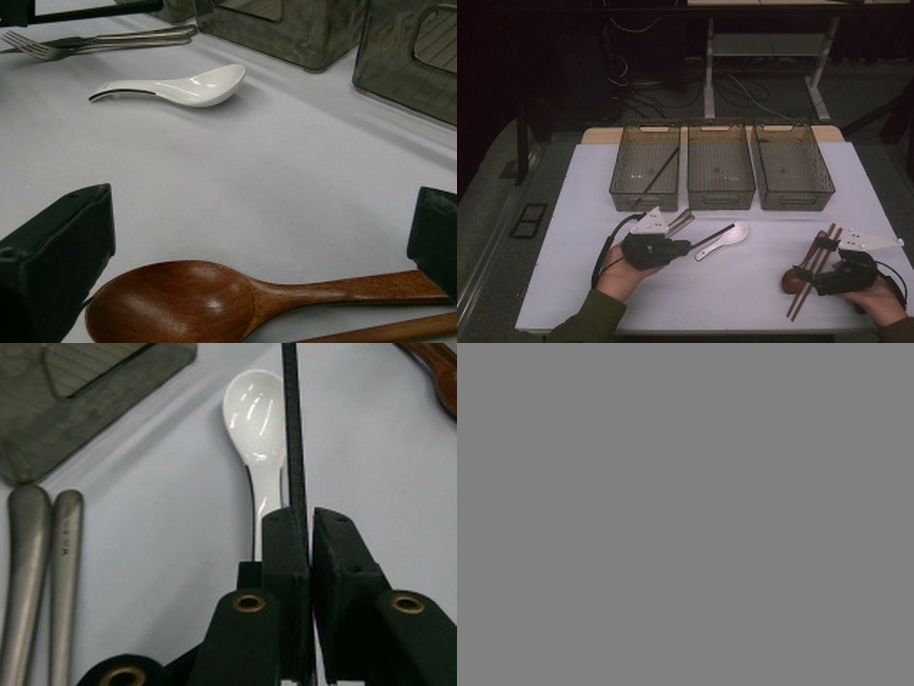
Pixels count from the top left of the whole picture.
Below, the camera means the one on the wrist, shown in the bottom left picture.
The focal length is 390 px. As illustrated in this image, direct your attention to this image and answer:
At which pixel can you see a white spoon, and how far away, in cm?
(255, 418), 21.9 cm

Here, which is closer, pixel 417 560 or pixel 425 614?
pixel 425 614

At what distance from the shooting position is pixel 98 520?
0.629 ft

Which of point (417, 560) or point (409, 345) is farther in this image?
point (409, 345)

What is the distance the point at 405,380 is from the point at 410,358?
0.106 ft

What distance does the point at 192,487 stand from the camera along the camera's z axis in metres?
0.206

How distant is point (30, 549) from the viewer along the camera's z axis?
6.91 inches

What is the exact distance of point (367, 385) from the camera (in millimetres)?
269

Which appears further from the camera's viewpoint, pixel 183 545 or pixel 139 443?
pixel 139 443

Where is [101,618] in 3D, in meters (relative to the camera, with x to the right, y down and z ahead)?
(-0.051, 0.042, 0.164)

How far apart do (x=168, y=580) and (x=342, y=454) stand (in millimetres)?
125

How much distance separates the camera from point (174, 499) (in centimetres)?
20.1

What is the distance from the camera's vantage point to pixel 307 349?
0.291 metres

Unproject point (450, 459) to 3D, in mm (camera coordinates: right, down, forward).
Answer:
(137, -34, 229)

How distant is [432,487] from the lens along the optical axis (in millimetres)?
214

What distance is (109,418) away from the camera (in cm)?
22.4

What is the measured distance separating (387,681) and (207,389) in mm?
222

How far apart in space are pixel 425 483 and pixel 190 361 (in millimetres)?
171
